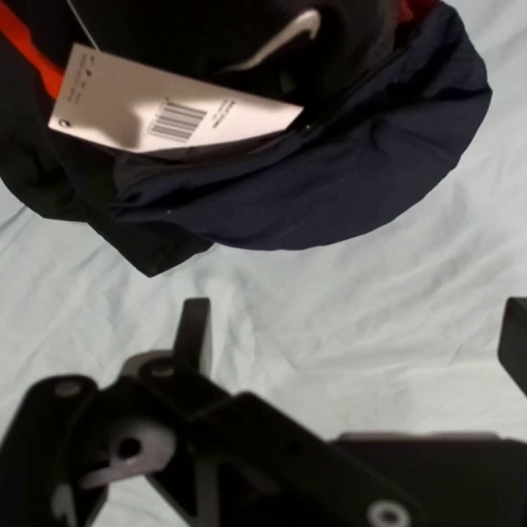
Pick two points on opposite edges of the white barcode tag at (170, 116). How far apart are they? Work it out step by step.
Physical size: about 8.4 cm
Edges: (62, 86), (248, 139)
Size in the image = sqrt((248 - 62)^2 + (139 - 86)^2) = 193 px
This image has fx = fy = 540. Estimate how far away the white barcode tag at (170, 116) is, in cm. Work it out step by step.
Depth = focal length * physical size / size in the image = 540 * 8.4 / 193 = 23.5 cm
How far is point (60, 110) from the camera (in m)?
0.226
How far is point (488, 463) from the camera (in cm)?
9.0
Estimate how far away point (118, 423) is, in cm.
11.1
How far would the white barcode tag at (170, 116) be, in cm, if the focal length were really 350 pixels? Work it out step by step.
Depth = focal length * physical size / size in the image = 350 * 8.4 / 193 = 15.2 cm
